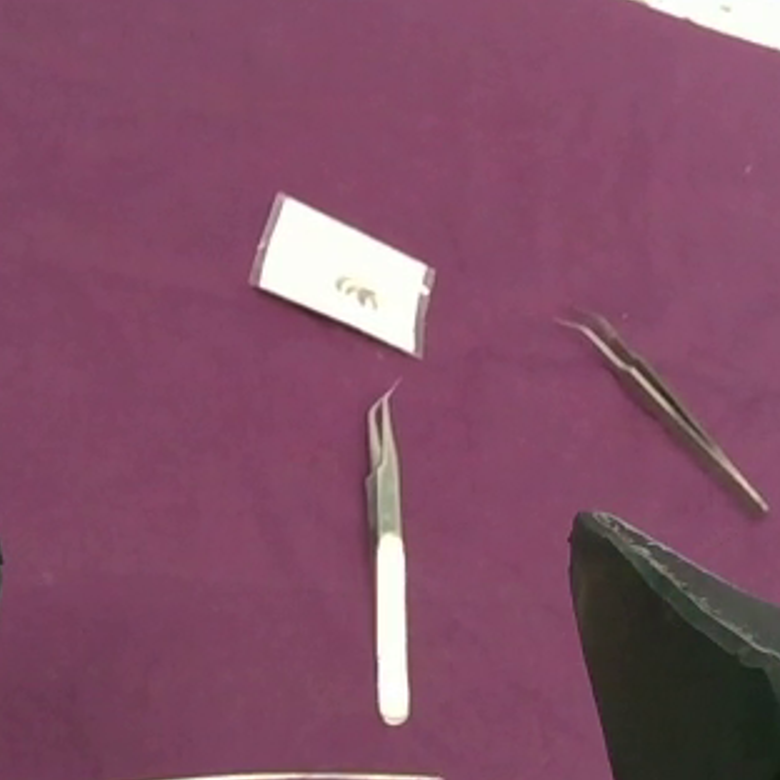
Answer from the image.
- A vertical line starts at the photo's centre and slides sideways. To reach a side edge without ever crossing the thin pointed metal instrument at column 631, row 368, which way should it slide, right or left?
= left
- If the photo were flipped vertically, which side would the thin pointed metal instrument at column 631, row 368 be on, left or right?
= right
